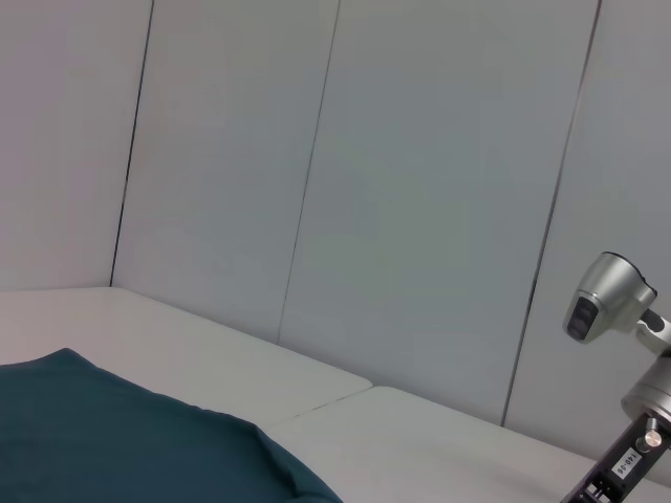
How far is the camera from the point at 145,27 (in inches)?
46.44

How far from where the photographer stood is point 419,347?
93.4cm

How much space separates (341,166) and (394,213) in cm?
12.1

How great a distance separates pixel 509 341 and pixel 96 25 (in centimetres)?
84.3

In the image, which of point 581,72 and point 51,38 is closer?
point 581,72

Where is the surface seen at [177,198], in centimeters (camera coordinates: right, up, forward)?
(-27.5, 10.4, 116.9)

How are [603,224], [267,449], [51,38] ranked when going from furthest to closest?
[51,38], [603,224], [267,449]

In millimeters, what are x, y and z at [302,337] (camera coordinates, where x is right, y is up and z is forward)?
(-42, -135, 1040)

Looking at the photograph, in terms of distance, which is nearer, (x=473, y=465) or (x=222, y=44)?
(x=473, y=465)

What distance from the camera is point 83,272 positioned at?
118.2 centimetres

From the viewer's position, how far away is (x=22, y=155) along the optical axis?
3.362ft

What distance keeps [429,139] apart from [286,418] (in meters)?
0.447

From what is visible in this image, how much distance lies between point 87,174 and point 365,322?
1.856 ft

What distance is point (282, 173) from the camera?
1.057m

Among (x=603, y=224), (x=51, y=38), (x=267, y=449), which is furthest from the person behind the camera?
(x=51, y=38)

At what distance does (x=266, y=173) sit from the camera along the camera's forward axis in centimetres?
107.3

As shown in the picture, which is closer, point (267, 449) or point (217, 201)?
point (267, 449)

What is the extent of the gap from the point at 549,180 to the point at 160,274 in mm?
709

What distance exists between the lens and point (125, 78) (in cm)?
116.6

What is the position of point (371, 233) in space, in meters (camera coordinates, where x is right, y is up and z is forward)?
(0.066, 0.034, 0.974)

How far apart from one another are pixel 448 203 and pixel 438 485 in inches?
16.15

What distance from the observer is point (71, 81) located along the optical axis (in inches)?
42.18

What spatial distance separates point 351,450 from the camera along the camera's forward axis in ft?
2.258
